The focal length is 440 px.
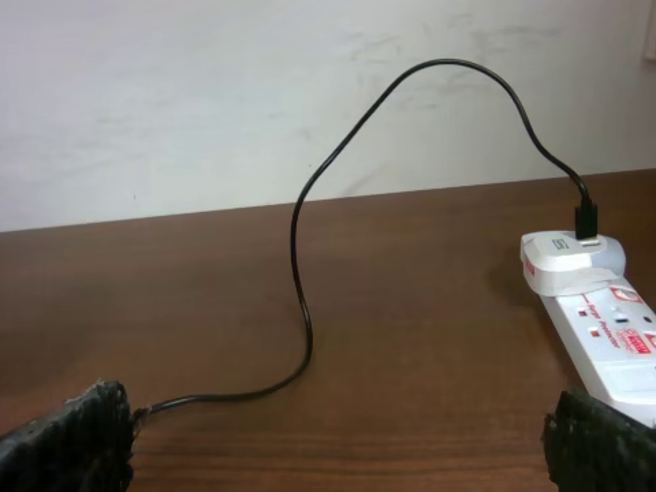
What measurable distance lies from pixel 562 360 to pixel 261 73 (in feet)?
1.530

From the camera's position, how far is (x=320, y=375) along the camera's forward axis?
0.334 meters

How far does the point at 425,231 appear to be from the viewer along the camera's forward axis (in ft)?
1.660

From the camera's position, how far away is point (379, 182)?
0.623 metres

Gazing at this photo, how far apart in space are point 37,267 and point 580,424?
651mm

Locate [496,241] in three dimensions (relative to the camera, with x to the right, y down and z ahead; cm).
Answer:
(17.9, -0.5, 46.3)

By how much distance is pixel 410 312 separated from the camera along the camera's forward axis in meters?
0.382

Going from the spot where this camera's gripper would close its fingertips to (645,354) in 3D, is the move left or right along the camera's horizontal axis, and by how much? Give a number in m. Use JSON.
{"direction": "right", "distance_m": 0.196}

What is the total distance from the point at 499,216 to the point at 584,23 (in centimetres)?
24.9

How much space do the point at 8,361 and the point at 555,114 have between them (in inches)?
26.01

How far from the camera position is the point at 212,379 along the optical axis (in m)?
0.349

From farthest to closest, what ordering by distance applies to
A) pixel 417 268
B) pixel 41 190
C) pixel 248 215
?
pixel 41 190, pixel 248 215, pixel 417 268

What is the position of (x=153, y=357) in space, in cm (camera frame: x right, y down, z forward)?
(-14.8, 9.5, 38.4)

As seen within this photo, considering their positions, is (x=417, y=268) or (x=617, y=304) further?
(x=417, y=268)

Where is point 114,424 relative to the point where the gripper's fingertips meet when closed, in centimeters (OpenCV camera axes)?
(-4.6, 0.1, -0.5)

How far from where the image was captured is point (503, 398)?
0.947 ft

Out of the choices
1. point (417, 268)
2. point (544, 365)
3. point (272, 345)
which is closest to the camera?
point (544, 365)

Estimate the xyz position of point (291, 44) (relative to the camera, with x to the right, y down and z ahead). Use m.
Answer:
(-0.044, -0.247, 0.544)

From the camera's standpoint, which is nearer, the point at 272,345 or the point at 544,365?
the point at 544,365

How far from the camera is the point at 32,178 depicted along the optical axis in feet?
2.167

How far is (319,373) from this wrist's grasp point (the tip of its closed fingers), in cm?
24.9

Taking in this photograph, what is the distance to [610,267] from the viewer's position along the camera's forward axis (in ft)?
1.077

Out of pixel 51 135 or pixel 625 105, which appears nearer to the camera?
pixel 625 105

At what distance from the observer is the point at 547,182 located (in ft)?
1.884

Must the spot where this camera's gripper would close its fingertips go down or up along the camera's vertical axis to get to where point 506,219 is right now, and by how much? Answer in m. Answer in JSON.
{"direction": "up", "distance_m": 0.065}

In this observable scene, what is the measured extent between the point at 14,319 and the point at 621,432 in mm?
556

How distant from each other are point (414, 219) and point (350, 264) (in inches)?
4.63
